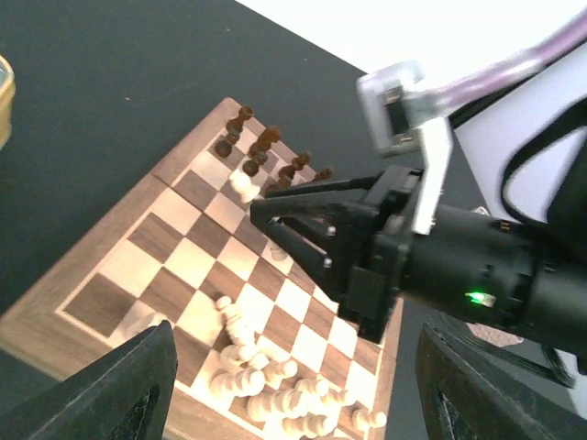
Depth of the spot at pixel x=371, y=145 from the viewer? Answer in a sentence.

The camera is separated from the spot at pixel x=371, y=145 by 0.567m.

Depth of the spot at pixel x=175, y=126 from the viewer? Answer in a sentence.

The camera is separated from the spot at pixel x=175, y=126 by 0.349m.

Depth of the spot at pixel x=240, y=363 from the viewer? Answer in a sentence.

The camera is separated from the spot at pixel x=240, y=363 by 0.248m.

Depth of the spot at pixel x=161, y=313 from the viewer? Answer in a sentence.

The camera is separated from the spot at pixel x=161, y=313 by 0.241m.

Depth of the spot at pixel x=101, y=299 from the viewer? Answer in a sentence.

The camera is separated from the spot at pixel x=101, y=299 by 0.223m.

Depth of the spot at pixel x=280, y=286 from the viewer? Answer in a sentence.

The camera is separated from the spot at pixel x=280, y=286 by 0.310m.

